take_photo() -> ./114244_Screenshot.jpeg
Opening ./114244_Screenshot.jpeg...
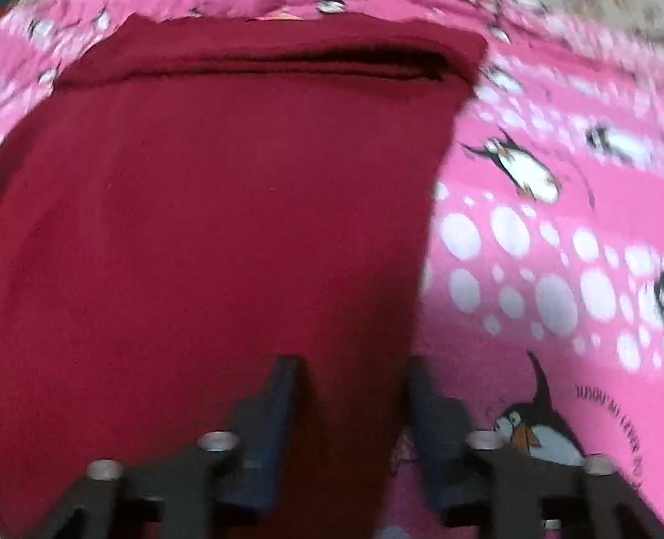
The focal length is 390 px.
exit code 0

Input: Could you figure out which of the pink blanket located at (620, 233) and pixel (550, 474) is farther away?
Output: pink blanket located at (620, 233)
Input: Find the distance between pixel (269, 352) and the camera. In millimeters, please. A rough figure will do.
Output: 129
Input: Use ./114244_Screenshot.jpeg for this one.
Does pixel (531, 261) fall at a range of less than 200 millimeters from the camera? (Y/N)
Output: Y
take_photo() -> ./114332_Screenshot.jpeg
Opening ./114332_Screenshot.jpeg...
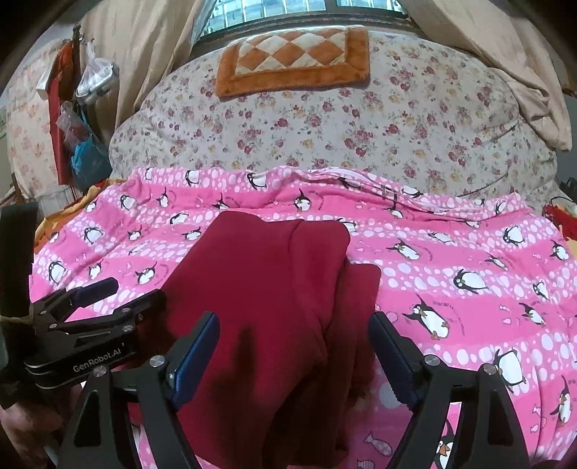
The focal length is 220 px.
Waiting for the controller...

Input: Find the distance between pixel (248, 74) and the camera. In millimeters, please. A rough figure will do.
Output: 426
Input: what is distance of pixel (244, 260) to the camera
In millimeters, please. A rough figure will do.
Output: 214
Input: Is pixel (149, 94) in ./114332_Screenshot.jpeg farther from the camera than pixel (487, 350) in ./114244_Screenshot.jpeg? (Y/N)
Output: Y
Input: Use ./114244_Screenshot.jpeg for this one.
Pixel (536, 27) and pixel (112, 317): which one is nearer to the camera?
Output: pixel (112, 317)
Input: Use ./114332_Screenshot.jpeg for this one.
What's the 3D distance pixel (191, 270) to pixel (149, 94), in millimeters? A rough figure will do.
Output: 793
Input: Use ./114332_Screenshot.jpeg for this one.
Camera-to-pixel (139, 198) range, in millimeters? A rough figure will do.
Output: 509
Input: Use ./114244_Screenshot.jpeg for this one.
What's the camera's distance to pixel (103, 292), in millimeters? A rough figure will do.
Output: 147
